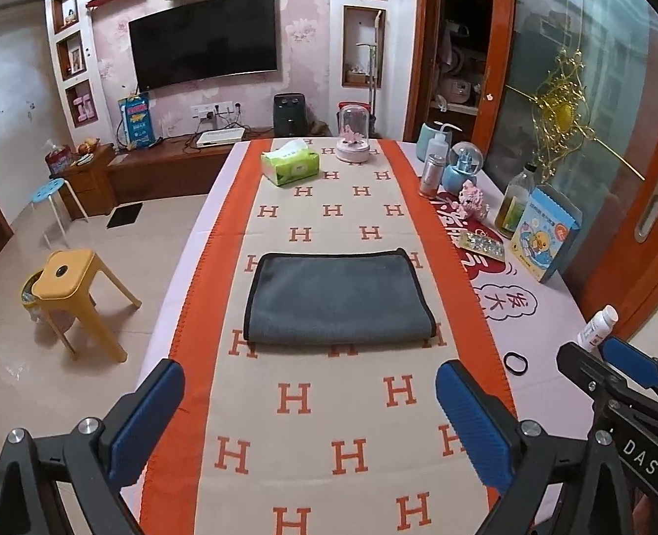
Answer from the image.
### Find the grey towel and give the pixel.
(338, 298)

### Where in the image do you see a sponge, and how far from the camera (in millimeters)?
No sponge visible

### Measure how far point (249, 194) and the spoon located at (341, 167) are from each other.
Not visible

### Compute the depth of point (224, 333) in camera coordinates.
449 millimeters

